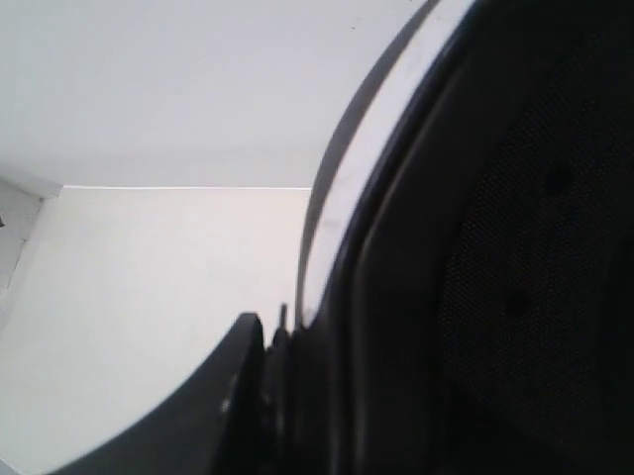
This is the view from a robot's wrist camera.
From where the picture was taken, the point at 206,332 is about 4 feet away.
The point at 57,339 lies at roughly 5 feet from the camera.
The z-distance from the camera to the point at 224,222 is 4 feet.
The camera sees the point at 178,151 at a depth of 4 feet.
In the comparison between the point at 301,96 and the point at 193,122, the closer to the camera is the point at 301,96.
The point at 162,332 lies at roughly 4 feet from the camera.
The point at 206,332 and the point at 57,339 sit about 2 feet from each other.
